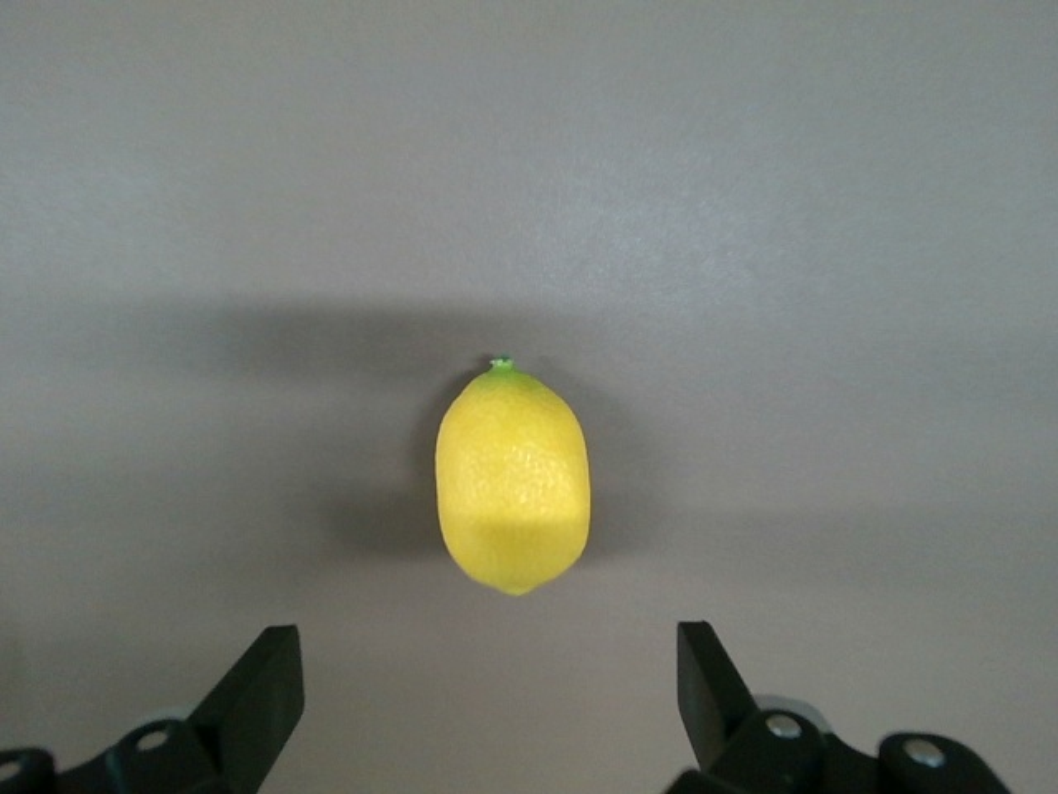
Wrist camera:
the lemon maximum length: 9.2 centimeters
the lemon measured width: 5.5 centimeters
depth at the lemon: 22.5 centimeters
